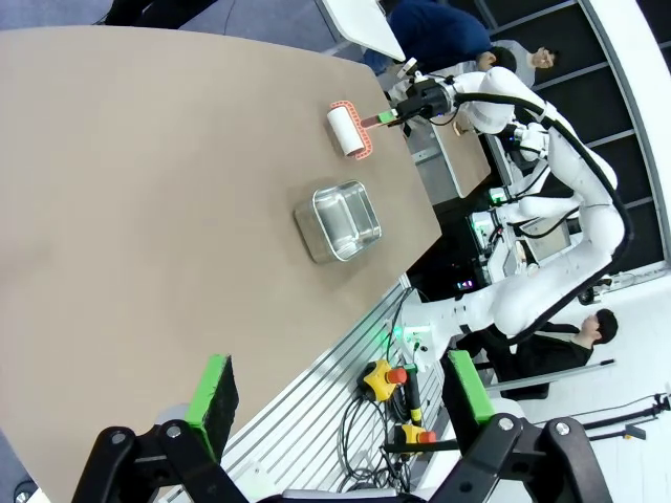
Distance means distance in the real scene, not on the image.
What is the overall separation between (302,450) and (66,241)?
591 mm

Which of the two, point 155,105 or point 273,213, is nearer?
point 155,105

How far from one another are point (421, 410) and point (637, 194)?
12.603ft

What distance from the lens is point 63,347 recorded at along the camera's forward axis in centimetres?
30.4

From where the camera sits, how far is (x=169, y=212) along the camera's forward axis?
1.469 feet

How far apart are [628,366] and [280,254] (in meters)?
3.258

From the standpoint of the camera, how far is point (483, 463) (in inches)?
3.13

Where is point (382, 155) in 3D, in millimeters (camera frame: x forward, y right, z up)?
(989, 128, 273)

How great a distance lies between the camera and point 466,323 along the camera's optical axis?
1.017m

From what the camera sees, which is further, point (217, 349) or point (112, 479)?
point (217, 349)

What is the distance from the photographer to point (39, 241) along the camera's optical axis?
0.306 metres

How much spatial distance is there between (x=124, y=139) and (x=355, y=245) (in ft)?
1.525

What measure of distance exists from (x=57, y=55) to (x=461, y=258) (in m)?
2.179

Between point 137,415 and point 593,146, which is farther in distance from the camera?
point 593,146

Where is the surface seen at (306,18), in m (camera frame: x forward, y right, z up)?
(2.590, -0.218, 1.887)

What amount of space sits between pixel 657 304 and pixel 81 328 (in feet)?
13.736

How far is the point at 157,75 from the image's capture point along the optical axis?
1.546 feet

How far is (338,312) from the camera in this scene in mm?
668

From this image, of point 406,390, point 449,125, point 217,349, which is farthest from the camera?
point 449,125

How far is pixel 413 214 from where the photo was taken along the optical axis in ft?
3.429

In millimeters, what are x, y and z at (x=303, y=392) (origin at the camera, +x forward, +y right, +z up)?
(753, -64, -279)

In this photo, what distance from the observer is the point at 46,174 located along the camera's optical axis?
32.3 cm

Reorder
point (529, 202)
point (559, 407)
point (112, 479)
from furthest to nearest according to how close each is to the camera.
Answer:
point (559, 407)
point (529, 202)
point (112, 479)
